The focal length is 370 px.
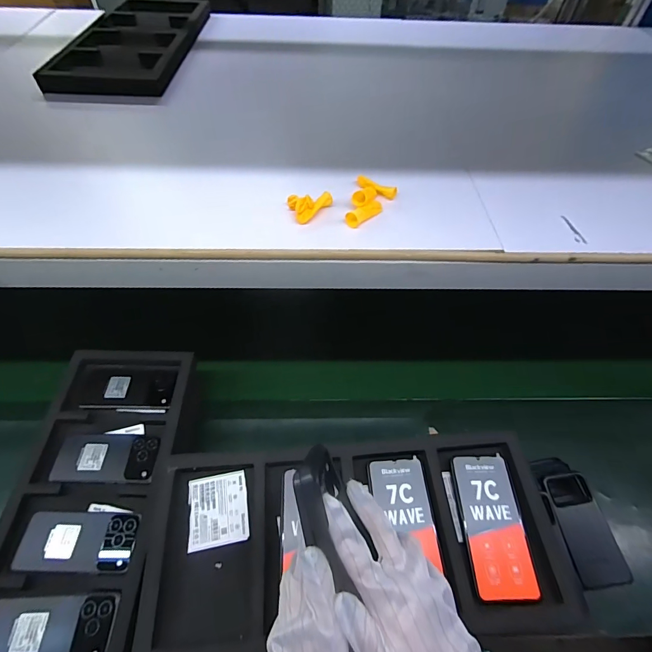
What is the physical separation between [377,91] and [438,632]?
3.247 feet

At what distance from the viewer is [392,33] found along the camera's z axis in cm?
124.3

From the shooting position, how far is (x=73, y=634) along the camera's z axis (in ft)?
1.563

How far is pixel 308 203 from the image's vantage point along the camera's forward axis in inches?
19.14

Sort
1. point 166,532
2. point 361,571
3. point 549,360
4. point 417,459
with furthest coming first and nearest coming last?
point 549,360
point 417,459
point 166,532
point 361,571

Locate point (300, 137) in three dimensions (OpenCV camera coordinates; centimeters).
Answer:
(-5.9, -43.6, 86.7)

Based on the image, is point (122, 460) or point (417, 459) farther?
point (122, 460)

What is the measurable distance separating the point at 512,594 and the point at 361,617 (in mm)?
273

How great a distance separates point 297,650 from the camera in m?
0.266

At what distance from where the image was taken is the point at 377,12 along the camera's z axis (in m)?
1.650

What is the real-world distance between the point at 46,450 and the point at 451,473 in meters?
0.627

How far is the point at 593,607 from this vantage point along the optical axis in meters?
0.629

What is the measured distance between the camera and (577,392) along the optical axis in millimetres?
957

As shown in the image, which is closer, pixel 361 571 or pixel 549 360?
pixel 361 571

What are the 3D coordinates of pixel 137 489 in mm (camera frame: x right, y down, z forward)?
(-292, 252, 579)

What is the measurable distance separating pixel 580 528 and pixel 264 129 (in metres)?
0.990

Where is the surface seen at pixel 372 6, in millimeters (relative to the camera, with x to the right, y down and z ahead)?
(202, -1395, 1637)

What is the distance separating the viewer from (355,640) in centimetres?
25.9

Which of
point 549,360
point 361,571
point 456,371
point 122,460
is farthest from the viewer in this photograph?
point 456,371

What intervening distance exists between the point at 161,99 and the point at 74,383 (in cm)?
57.2

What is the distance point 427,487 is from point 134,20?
3.988 ft

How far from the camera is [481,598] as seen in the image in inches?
16.91
